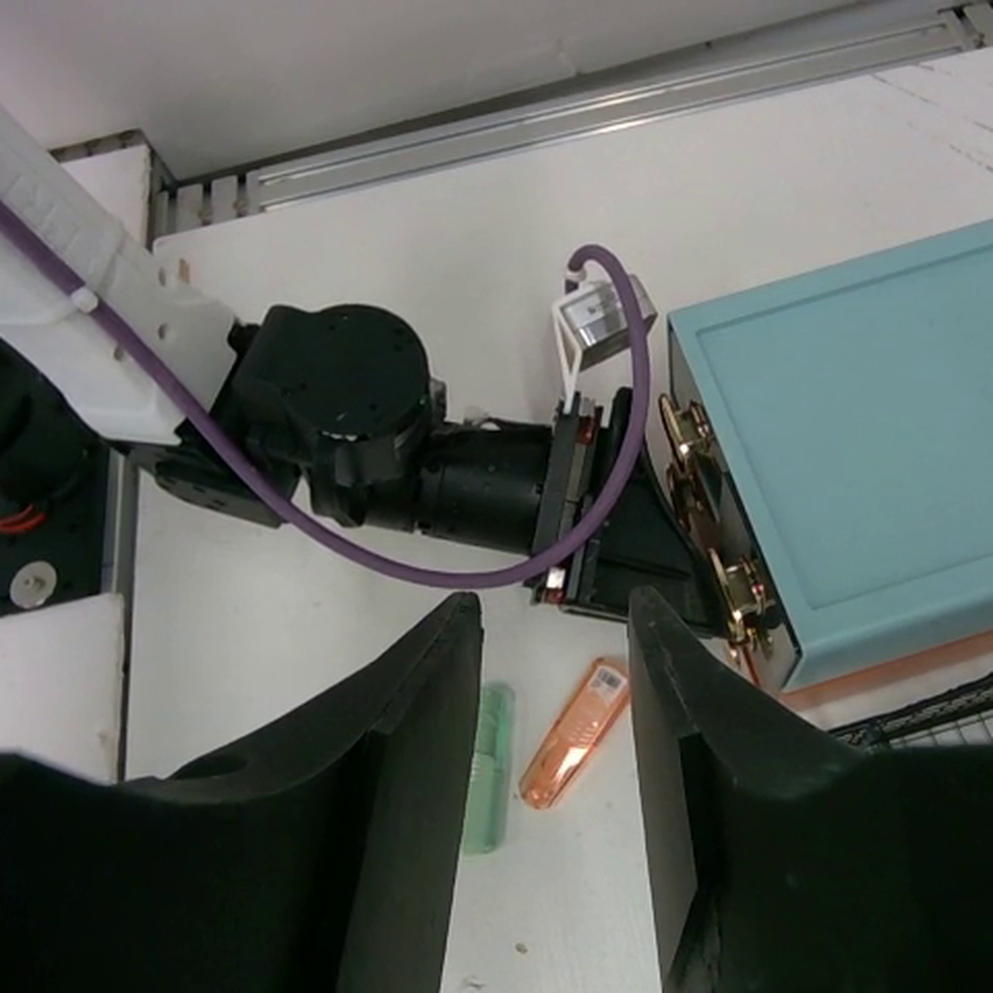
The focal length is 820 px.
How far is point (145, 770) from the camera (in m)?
0.451
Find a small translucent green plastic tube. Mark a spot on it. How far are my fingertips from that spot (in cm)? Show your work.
Where the fingertips would meet: pixel (554, 608), depth: about 14.9 cm
Small translucent green plastic tube: pixel (489, 774), depth: about 41.9 cm
Forward = object depth - fingertip depth = 41.9 - 14.9 = 27.0 cm
Right of the fingertips: about -4.3 cm
Down from the fingertips: about 12.0 cm
Distance = sqrt(forward^2 + right^2 + down^2) = sqrt(27.0^2 + (-4.3)^2 + 12.0^2) = 29.9 cm
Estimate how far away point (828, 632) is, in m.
0.295
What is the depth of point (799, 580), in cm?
30.5
